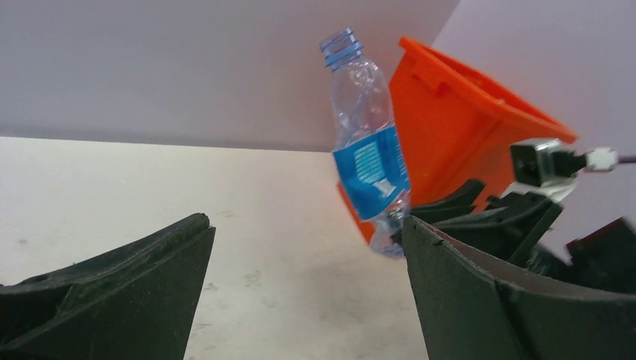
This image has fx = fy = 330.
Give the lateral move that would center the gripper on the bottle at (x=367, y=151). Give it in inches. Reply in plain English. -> Lining my fingers up with the bottle at (x=367, y=151) takes a sideways move of 1.8 in right.
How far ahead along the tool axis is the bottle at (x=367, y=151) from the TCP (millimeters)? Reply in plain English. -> Moving straight along its axis, the tool tip reaches the level of the bottle at (x=367, y=151) after 108 mm.
